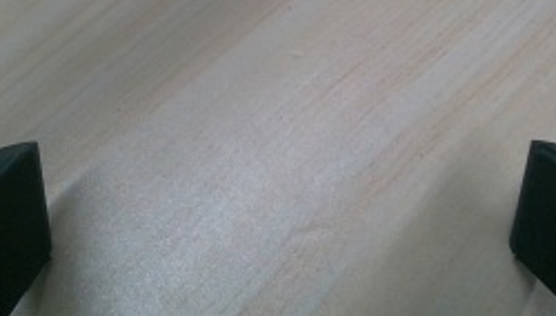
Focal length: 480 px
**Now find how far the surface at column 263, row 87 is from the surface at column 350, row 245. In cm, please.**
about 5.8 cm

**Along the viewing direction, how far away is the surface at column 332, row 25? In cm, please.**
about 17.3 cm

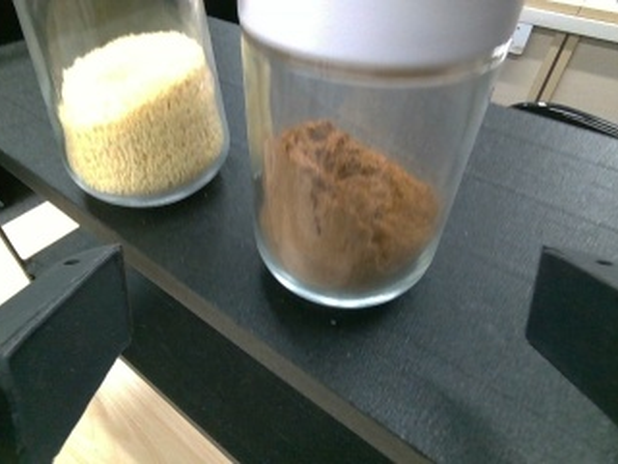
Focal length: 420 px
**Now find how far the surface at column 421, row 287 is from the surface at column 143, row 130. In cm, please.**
about 12.3 cm

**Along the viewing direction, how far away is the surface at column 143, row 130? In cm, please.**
about 16.0 cm

